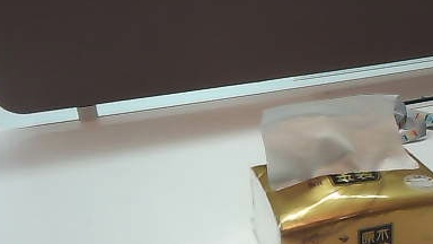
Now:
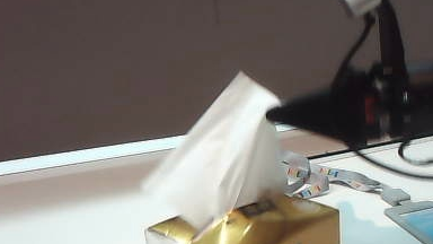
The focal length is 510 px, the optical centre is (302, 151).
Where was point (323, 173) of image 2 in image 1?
[419, 118]
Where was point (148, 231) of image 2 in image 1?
[252, 169]
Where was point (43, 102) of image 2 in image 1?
[144, 44]
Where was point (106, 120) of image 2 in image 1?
[202, 63]
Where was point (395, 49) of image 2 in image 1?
moved
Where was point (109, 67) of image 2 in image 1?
[205, 9]
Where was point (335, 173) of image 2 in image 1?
out of view
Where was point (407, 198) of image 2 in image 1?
out of view
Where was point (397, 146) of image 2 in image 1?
out of view
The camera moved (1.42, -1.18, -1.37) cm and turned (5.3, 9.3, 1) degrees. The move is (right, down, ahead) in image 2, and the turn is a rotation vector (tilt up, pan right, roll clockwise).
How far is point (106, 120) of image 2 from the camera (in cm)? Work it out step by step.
Match in image 1: (202, 63)
Lens distortion: small
With the camera's turn undone = (202, 63) rotated by (-5.3, -9.3, -1) degrees = (113, 111)
Parallax in y = 111 - 120 = -9 px, too small to triangulate
Depth by eye ≈ 68.4 cm
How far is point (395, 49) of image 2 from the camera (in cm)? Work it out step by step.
Match in image 1: it moved, so can't triangulate
Depth by eye ≈ 38.8 cm
